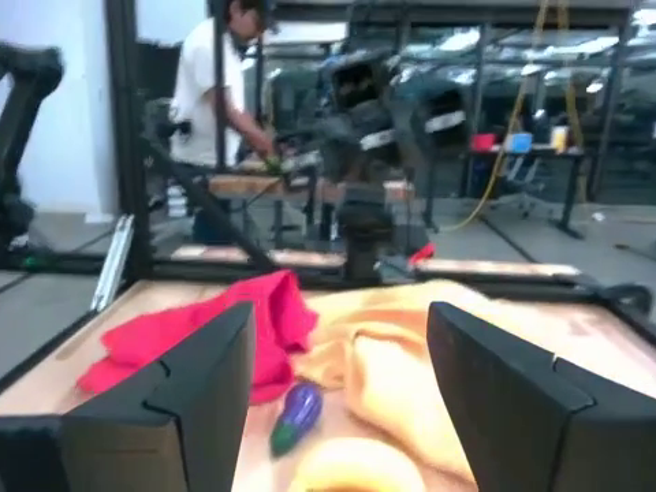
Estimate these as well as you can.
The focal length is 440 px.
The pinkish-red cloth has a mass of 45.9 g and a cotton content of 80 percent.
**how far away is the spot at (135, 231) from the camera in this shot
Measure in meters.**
0.69 m from the camera.

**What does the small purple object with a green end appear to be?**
A toy eggplant

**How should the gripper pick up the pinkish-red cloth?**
It should pinch a raised fold of the fabric and lift it slowly.

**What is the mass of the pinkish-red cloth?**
The pinkish-red cloth has a mass of 45.9 g.

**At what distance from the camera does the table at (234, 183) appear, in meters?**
Roughly 1.73 m.

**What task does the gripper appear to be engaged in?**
Tabletop object manipulation

